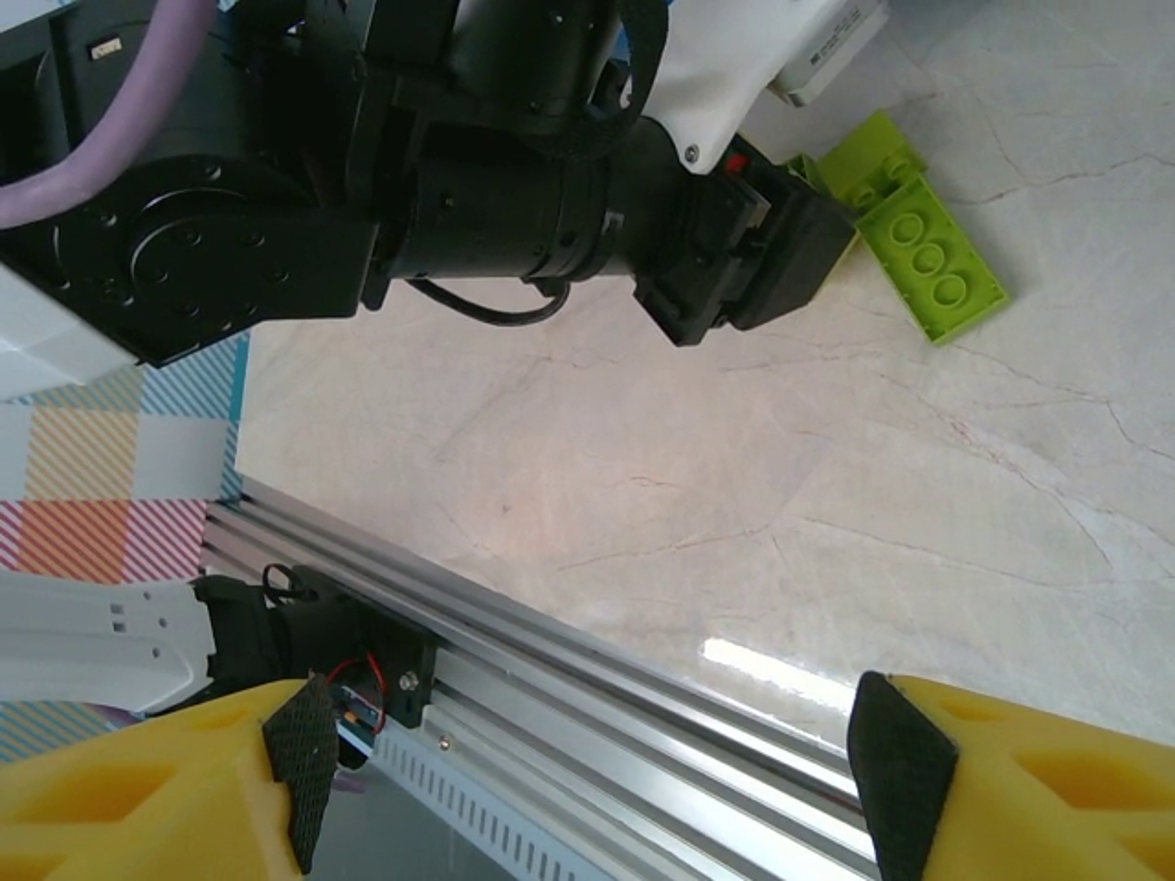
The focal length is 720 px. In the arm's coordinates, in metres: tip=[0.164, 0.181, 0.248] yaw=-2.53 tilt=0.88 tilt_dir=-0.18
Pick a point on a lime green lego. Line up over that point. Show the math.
Lime green lego: pixel (911, 234)
Going straight down, the gripper lands at: (995, 586)
Error right in the image ≈ -0.017 m
Error up in the image ≈ 0.140 m
Image right, in the arm's axes = (cos(yaw), sin(yaw)) = (cos(-2.53), sin(-2.53)) = (-0.819, -0.574)
Image up, in the arm's axes = (-sin(yaw), cos(yaw)) = (0.574, -0.819)
Move = error right × image right + error up × image up = -0.017 × (-0.819, -0.574) + 0.140 × (0.574, -0.819) = (0.094, -0.105) m
Target = tip + move = (0.164, 0.181) + (0.094, -0.105) = (0.258, 0.076) m
Length of the move = √(0.094² + (-0.105)²) = 0.141 m
Lined up before moving (within 0.02 m)? 0.141 ≥ 0.02, so no
